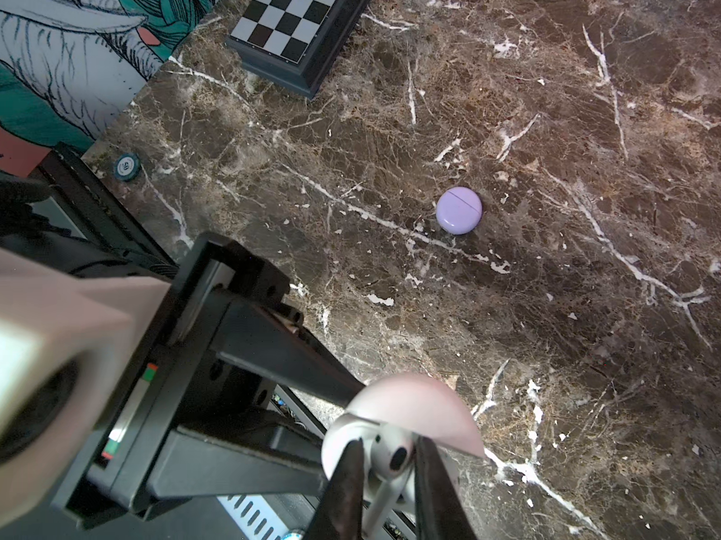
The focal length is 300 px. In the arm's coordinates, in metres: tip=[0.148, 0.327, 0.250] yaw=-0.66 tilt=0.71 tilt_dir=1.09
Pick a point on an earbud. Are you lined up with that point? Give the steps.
Earbud: pixel (391, 455)
Spot straight below the gripper: (388, 451)
Error right in the picture ≈ 0.001 m
Error up in the picture ≈ -0.001 m
Picture right, in the arm's axes = (cos(yaw), sin(yaw)) = (cos(-0.66), sin(-0.66)) = (0.790, -0.613)
Picture up, in the arm's axes = (-sin(yaw), cos(yaw)) = (0.613, 0.790)
Move = error right × picture right + error up × picture up = 0.001 × (0.790, -0.613) + (-0.001) × (0.613, 0.790) = (0.000, -0.001) m
Goal = tip + move = (0.148, 0.327) + (0.000, -0.001) = (0.148, 0.326) m
Distance to move = √(0.000² + (-0.001)²) = 0.001 m
Lined up (within 0.02 m)? 0.001 < 0.02, so yes
